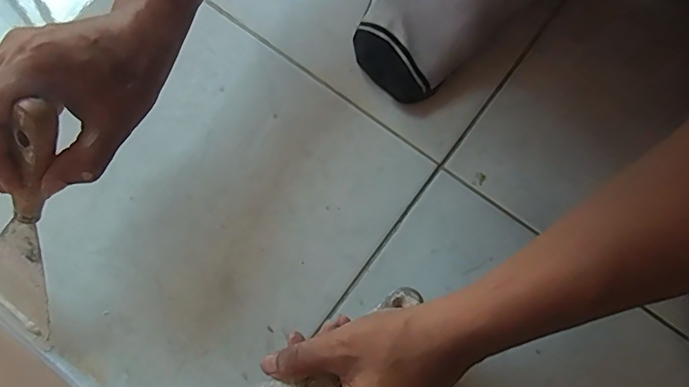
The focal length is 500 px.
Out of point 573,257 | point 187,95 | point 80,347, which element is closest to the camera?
point 573,257

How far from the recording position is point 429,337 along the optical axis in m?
0.312

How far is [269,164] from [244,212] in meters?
0.045

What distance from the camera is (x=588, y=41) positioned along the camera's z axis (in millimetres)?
501

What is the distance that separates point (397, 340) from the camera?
31.3 cm

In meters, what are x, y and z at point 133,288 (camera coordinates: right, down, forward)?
(-0.162, 0.073, 0.358)

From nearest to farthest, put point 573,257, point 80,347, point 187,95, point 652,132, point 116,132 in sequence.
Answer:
point 116,132
point 573,257
point 80,347
point 187,95
point 652,132

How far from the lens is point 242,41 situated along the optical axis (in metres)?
0.437

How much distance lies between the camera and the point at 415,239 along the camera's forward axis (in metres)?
0.415

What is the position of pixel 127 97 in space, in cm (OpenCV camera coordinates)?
(-12.6, -5.6, 27.5)

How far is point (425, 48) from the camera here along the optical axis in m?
0.430

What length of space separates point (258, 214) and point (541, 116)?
25.9 centimetres

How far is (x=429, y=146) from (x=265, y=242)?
0.160 meters

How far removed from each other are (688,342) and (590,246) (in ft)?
0.653

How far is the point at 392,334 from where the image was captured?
12.41 inches

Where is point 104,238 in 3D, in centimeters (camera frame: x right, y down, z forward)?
(-18.8, 3.5, 36.3)

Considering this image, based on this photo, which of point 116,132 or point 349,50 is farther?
point 349,50

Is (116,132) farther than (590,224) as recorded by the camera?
No

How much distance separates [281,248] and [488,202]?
0.171 meters

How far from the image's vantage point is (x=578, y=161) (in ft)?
1.504

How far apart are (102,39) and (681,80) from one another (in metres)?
0.461

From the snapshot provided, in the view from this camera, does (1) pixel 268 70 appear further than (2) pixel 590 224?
Yes

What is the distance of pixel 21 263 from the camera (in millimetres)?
300
